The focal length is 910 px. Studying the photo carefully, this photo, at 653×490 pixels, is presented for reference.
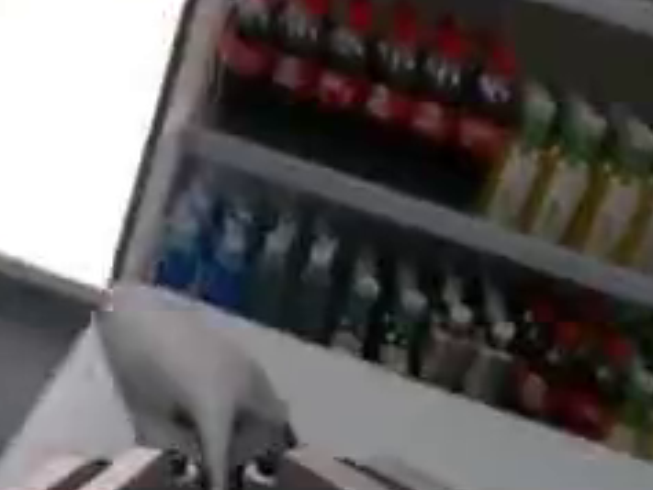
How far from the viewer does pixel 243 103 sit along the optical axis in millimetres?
1384

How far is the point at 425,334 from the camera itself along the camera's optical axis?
1457mm

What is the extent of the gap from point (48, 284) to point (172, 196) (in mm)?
690

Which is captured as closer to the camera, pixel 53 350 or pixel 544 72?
pixel 544 72

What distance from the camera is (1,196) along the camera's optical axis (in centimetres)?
209.4

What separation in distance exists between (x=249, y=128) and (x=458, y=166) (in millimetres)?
316

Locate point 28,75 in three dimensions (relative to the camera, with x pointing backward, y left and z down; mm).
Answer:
(-2002, 684, -391)

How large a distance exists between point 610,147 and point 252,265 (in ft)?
1.796

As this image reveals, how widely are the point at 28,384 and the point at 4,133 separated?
0.619 m

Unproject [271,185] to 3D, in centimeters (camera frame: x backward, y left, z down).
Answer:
(-161.0, 10.2, -10.5)

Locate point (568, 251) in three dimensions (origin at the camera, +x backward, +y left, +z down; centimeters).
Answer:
(-139.5, -33.9, 0.8)

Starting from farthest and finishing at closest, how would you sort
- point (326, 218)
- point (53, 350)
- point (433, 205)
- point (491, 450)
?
point (53, 350), point (326, 218), point (433, 205), point (491, 450)

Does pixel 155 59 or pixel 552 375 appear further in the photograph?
pixel 155 59

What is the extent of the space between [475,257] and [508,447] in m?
1.035

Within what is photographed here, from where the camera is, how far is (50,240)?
2.127m

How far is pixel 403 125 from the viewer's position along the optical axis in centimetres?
136.1

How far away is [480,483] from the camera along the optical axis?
0.553 meters

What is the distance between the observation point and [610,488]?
60.6cm

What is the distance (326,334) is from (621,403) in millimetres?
446

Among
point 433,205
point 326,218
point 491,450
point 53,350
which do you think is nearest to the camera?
point 491,450

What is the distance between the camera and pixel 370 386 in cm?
61.7

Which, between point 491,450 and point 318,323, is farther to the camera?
point 318,323

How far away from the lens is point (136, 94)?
2.013 meters
